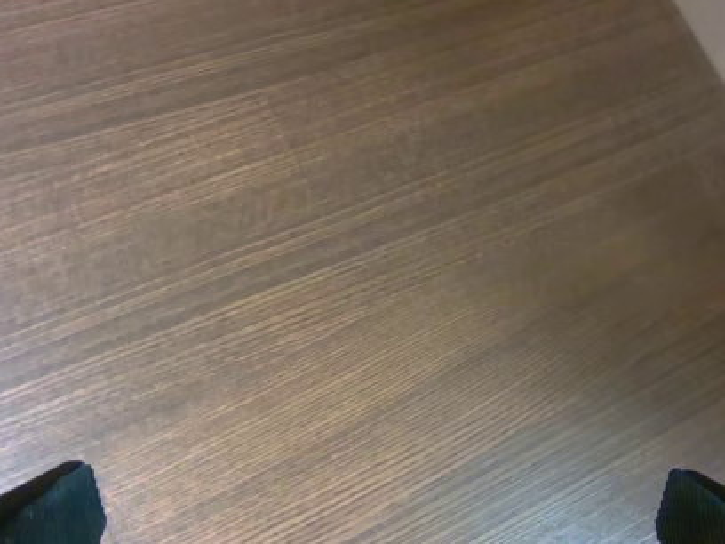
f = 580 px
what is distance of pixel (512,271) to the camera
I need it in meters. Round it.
Close to 0.35 meters.
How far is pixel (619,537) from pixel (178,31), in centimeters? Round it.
Close to 40 centimeters.
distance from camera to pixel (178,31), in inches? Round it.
Pixel (178,31) sits about 14 inches away.
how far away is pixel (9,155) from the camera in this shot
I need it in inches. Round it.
Its depth is about 13 inches.
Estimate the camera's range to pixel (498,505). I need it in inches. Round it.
13 inches or so.
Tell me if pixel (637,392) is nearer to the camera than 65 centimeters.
Yes
